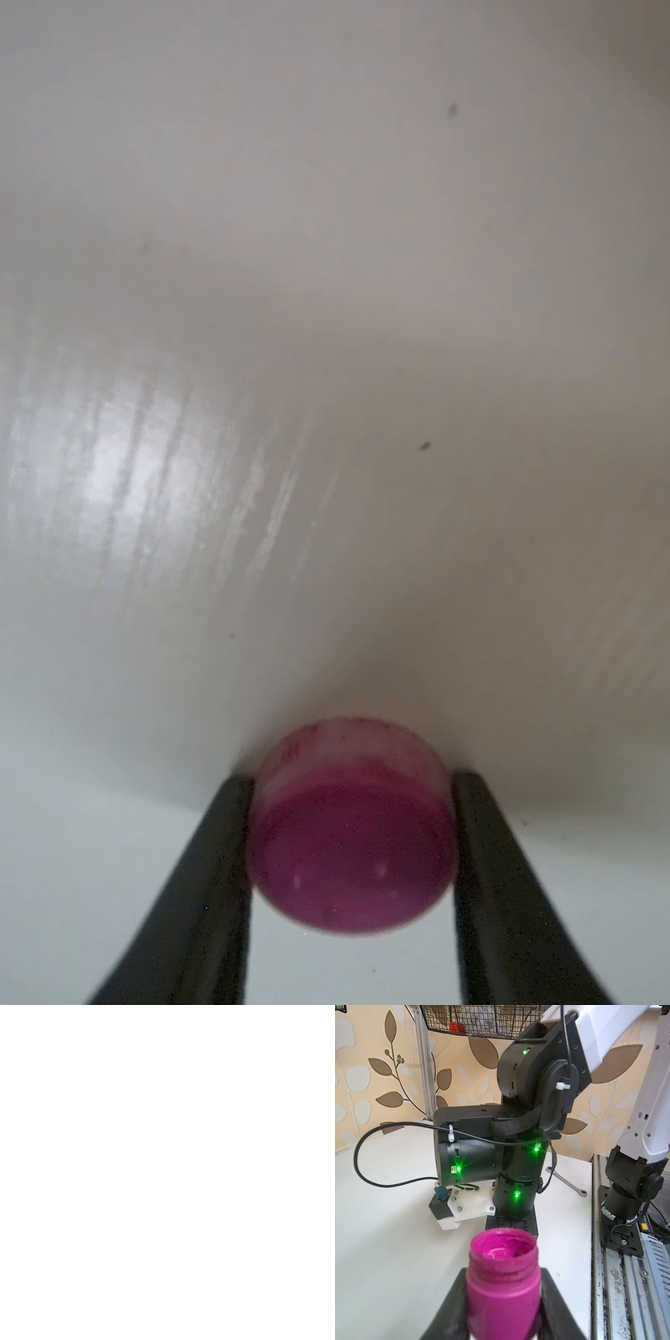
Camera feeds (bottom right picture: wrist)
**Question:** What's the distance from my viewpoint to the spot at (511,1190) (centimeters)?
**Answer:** 23.5

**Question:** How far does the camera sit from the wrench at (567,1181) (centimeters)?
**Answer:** 50.6

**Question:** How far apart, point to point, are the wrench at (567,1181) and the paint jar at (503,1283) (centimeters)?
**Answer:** 47.4

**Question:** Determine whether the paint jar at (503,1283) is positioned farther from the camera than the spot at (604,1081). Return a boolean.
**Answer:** False

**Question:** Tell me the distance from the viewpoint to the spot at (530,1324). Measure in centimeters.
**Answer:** 6.6

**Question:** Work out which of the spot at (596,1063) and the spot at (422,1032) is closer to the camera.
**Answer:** spot at (596,1063)

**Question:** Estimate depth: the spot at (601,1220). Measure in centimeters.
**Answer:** 38.9

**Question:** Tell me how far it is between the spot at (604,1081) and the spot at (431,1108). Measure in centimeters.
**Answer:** 69.8

